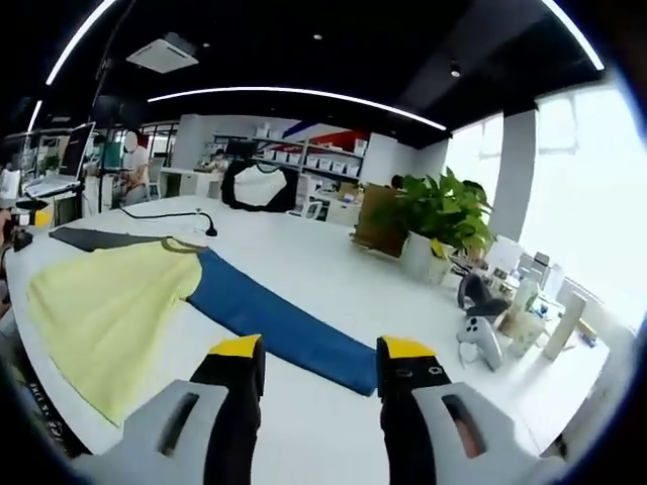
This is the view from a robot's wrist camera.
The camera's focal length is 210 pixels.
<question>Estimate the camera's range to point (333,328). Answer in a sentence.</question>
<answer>I'd say 313 mm.</answer>
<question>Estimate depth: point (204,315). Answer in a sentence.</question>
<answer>It's roughly 266 mm from the lens.</answer>
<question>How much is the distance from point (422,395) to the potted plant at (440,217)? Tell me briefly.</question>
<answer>Around 592 mm, point to point.</answer>
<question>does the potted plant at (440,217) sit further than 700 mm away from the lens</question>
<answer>No</answer>
